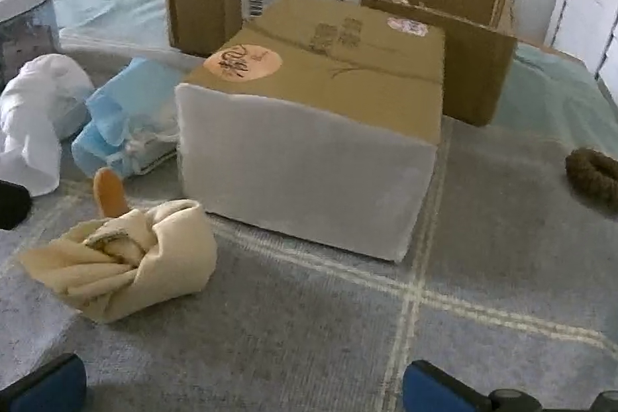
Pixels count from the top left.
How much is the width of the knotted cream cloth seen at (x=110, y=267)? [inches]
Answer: 1.3
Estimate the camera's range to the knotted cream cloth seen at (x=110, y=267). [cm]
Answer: 15.2
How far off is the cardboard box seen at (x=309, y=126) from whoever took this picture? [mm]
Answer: 162
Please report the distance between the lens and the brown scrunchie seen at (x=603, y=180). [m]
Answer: 0.199
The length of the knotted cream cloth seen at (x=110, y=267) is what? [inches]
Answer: 2.2
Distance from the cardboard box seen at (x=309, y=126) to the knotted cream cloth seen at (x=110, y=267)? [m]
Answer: 0.080
